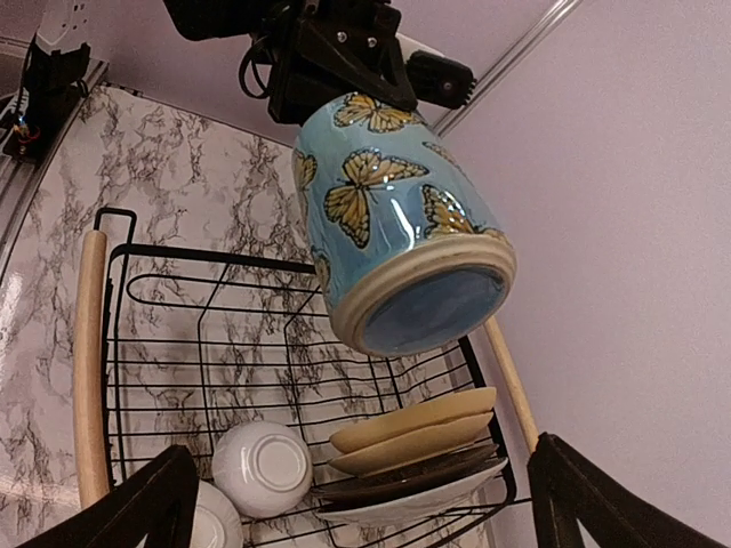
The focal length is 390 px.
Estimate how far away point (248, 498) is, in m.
0.330
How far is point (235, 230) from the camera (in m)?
0.584
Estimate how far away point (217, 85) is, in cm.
70.7
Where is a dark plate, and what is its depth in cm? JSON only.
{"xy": [440, 470], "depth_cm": 30.2}
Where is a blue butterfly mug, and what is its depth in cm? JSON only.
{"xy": [415, 257], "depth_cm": 12.8}
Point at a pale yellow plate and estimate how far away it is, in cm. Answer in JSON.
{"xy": [448, 408], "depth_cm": 34.5}
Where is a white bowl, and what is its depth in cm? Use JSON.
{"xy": [263, 461], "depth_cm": 34.7}
